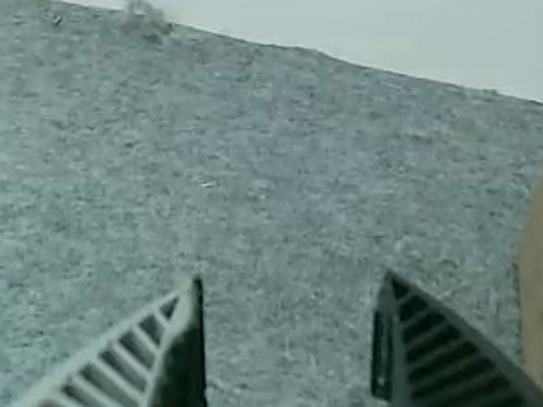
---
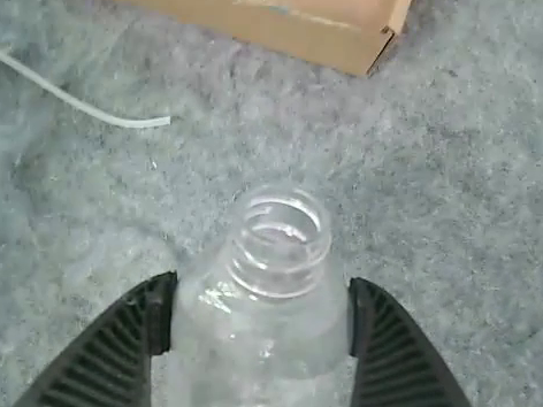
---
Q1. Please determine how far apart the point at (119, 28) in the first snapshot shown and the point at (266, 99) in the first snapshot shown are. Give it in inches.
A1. Approximately 4.7 inches

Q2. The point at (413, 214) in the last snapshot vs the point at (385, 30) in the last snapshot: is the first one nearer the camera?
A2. No

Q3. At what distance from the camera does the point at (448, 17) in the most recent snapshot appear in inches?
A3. Approximately 8.8 inches

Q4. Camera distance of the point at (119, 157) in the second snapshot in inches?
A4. Approximately 8.8 inches

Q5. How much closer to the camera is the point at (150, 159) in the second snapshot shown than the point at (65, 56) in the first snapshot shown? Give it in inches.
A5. 11.9 inches

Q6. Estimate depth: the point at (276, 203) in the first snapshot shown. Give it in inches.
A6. Approximately 17.4 inches

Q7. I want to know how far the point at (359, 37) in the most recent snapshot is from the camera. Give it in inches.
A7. Approximately 7.4 inches

